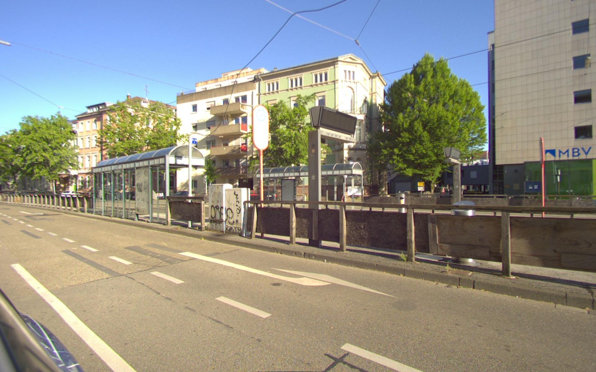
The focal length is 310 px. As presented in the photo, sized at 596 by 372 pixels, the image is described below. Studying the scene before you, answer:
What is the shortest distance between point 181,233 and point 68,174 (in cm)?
6194

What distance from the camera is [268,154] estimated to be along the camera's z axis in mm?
33310

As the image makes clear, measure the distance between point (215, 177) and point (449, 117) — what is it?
26815mm

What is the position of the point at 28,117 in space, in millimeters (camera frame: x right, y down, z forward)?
(-44855, -11024, 52449)

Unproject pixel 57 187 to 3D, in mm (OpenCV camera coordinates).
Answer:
(-49142, 587, 64483)

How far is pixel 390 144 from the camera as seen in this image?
30005 mm

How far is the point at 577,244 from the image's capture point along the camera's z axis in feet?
13.3

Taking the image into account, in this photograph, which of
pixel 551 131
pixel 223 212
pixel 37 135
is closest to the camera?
pixel 223 212

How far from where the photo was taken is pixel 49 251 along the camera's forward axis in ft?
25.0

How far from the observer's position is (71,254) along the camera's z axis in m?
7.07

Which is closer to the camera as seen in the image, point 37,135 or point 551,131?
point 551,131

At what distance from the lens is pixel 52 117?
5615cm

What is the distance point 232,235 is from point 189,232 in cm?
156

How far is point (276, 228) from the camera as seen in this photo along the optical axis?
7.82m

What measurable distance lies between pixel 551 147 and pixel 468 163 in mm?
7692

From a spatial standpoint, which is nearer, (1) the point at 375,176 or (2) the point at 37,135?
(1) the point at 375,176

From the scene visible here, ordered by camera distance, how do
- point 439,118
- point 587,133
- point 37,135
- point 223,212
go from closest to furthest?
1. point 223,212
2. point 439,118
3. point 587,133
4. point 37,135

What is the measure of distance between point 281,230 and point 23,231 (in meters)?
10.5

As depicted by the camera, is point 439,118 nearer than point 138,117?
Yes

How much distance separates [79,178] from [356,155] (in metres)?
55.2

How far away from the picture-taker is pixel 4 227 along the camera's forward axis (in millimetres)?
12893

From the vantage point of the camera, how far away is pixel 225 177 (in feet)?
141

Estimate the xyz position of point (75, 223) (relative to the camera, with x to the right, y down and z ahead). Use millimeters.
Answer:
(-9953, 1704, 14144)
